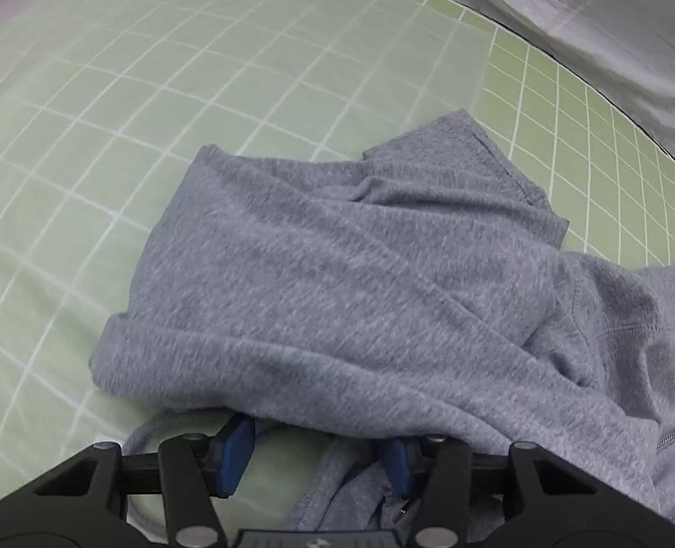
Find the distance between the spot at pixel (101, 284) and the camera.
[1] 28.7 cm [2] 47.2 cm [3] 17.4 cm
3
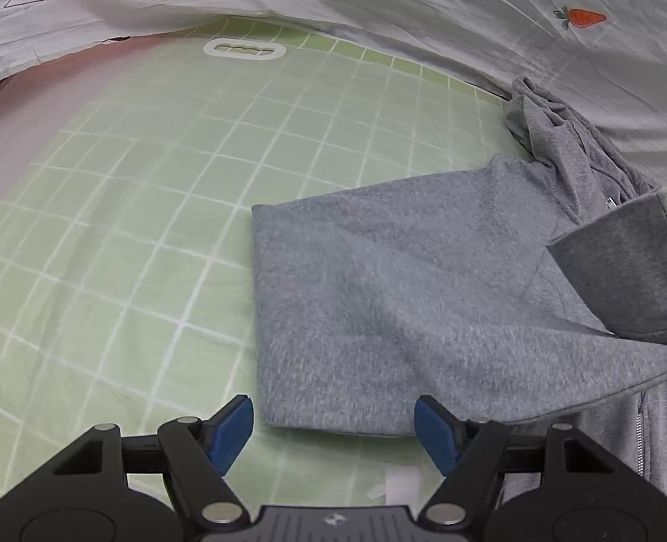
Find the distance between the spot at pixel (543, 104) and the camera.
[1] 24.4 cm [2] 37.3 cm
2
